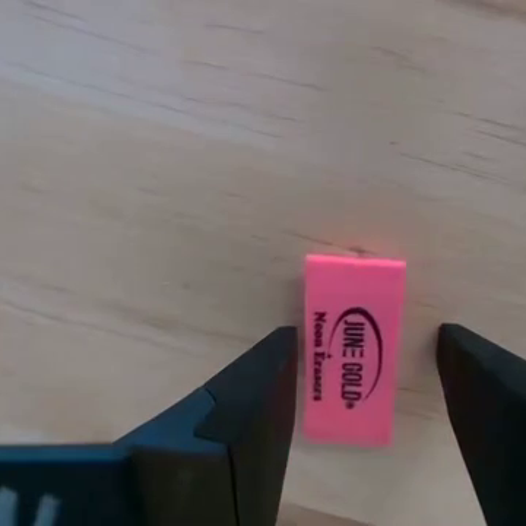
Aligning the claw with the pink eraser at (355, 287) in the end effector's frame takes 6 mm to the left and 19 mm up.
